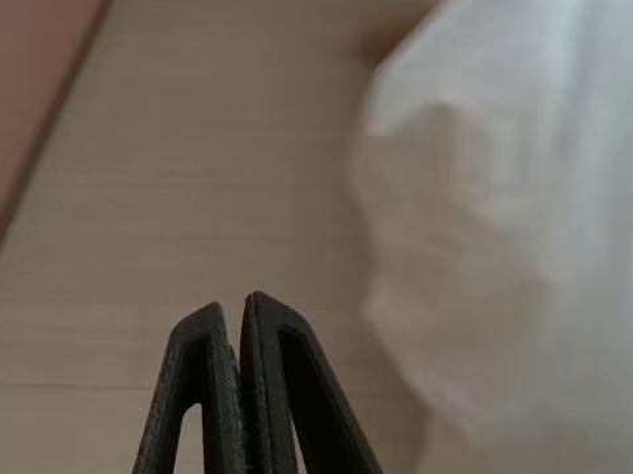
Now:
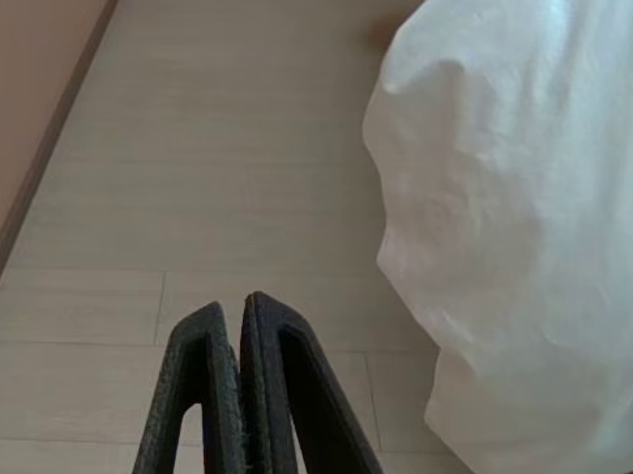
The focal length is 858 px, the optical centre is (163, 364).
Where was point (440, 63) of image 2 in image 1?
[431, 105]
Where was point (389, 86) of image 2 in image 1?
[375, 129]
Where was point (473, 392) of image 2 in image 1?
[470, 460]
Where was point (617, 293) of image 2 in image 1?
[630, 363]
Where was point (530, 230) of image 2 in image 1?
[532, 292]
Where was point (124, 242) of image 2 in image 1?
[105, 272]
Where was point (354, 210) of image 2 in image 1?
[346, 238]
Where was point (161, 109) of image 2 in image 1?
[147, 127]
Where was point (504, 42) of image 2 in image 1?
[503, 85]
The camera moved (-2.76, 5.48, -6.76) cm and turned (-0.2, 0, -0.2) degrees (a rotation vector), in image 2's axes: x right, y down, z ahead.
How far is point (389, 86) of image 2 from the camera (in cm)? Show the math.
Match in image 1: (375, 129)
Lens distortion: small
With the camera's turn undone = (375, 129) rotated by (0.2, 0, 0.2) degrees = (376, 127)
Disparity in y = 127 - 86 = 41 px
Pixels from centre = 127 - 364 = -237 px
Depth = (focal length · move down - pixels from centre · move ahead) / disparity = (858 · 5.48 - (-237) · (-6.76)) / 41 = (4701.84 - 1602.12) / 41 = 3099.72 / 41 = 75.6 cm
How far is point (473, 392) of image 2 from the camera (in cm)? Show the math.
Match in image 1: (470, 460)
Lens distortion: small
With the camera's turn undone = (470, 460) rotated by (0.2, 0, 0.2) degrees = (470, 458)
Disparity in y = 458 - 392 = 66 px
Pixels from centre = 458 - 364 = 94 px
Depth = (focal length · move down - pixels from centre · move ahead) / disparity = (858 · 5.48 - 94 · (-6.76)) / 66 = (4701.84 - (-635.44)) / 66 = 5337.28 / 66 = 80.9 cm
